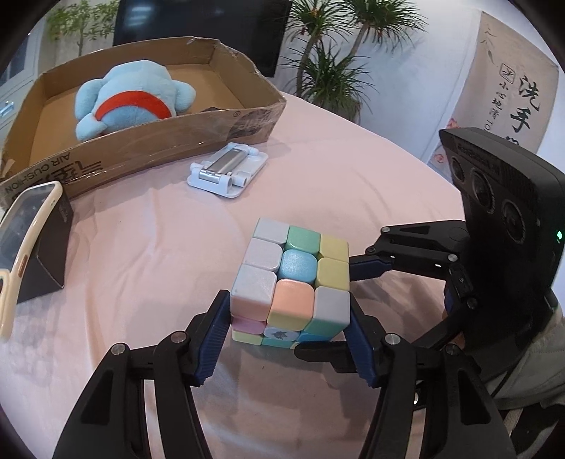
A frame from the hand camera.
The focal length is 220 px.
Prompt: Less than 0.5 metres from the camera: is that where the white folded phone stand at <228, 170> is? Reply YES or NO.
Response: YES

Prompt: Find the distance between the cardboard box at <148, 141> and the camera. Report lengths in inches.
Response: About 7.2 inches from the camera.

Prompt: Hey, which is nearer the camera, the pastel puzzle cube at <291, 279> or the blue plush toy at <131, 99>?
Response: That's the pastel puzzle cube.

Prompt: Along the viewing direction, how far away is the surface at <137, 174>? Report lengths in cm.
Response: I'd say 20.7 centimetres.

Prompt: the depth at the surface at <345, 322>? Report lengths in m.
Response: About 0.087 metres.

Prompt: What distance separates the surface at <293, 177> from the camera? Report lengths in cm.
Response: Approximately 27.0 centimetres.

